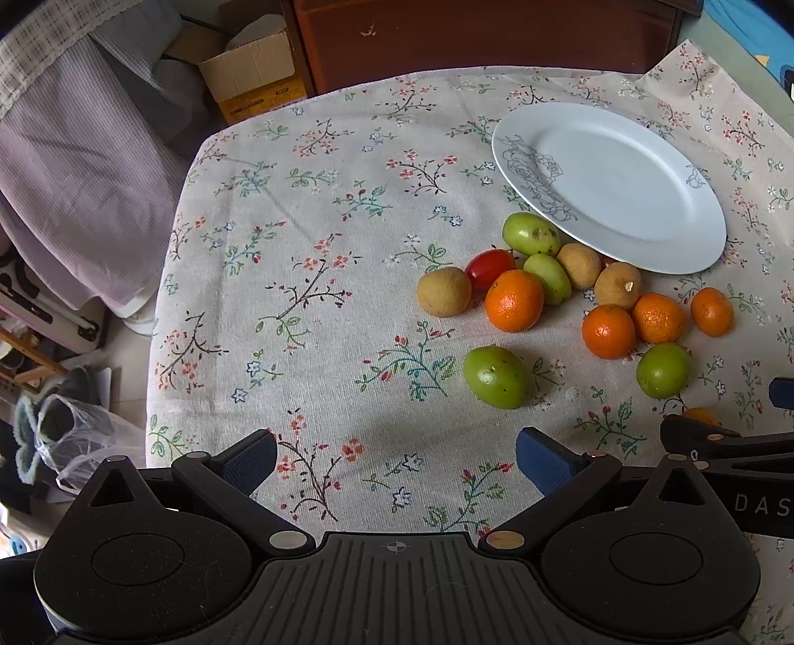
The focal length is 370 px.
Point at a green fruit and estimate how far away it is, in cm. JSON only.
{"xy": [496, 376], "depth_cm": 16.6}
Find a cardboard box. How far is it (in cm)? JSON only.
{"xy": [253, 80], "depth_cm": 37.4}
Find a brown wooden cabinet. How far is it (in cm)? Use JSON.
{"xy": [487, 35], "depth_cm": 27.5}
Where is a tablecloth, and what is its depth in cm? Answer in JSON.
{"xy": [308, 277], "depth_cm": 22.8}
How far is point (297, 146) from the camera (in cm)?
29.3
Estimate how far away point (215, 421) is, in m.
0.188
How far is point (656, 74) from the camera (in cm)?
28.0
